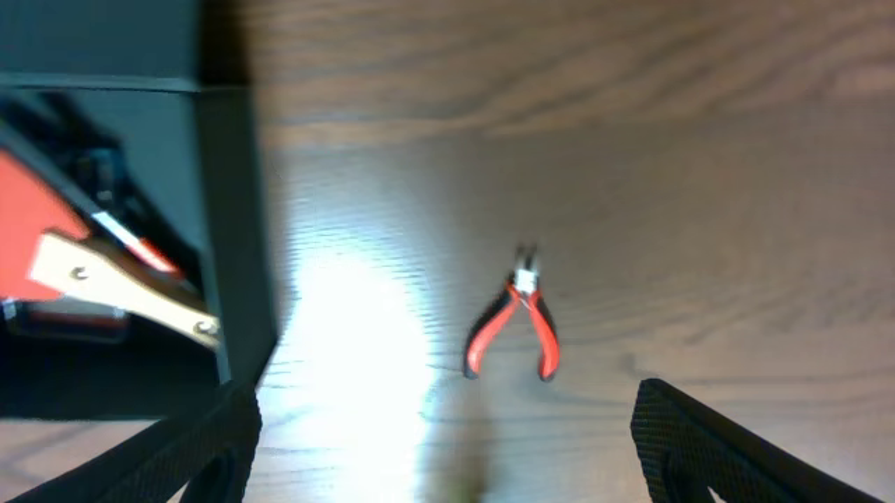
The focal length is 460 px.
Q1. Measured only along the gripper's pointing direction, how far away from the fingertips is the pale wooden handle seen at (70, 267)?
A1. 6 inches

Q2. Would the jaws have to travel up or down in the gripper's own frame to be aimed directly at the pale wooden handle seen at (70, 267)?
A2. down

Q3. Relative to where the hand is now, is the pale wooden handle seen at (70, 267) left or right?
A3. left

